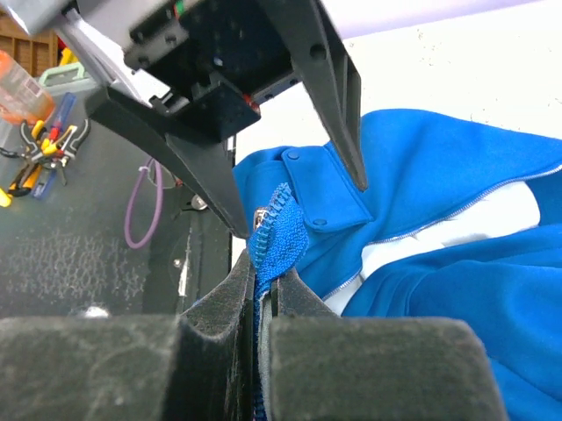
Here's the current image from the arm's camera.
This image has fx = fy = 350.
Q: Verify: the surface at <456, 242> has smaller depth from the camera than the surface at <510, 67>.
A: yes
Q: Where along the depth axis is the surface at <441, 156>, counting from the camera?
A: 15.8 inches
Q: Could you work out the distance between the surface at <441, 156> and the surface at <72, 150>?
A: 25.1 inches
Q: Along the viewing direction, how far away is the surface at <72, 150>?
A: 25.5 inches
